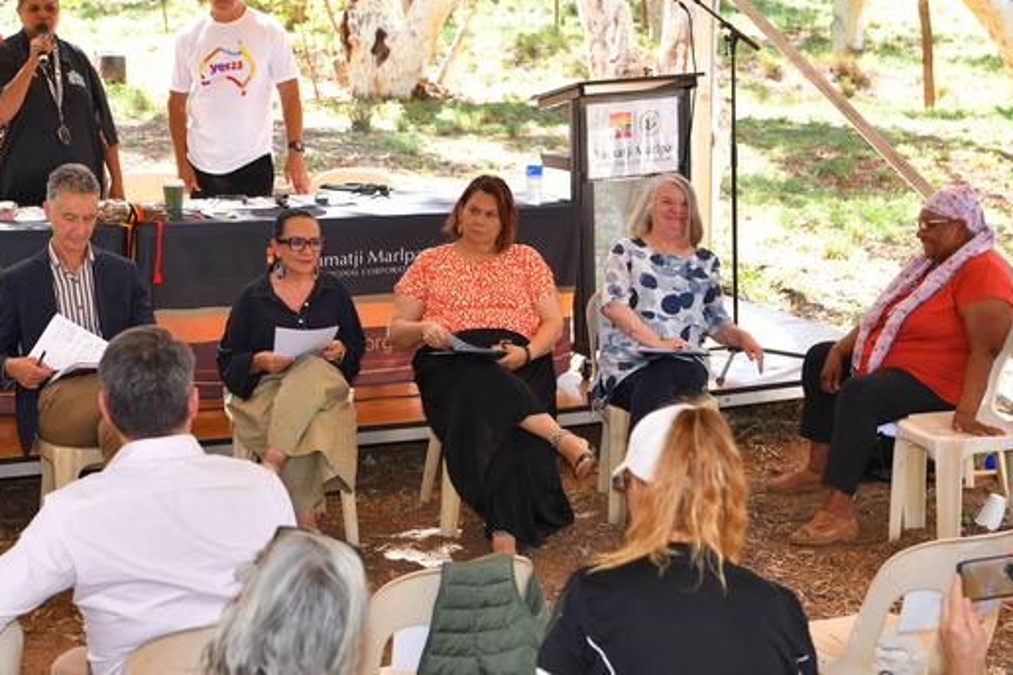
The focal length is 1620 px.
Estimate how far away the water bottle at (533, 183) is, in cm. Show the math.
Edges: (534, 162), (534, 203)
True size ≈ 16.6 cm
Apparent size = 203 − 162 = 41 px
Distance = focal length × true size ÷ apparent size = 1620 × 16.6 ÷ 41 = 655.9 cm
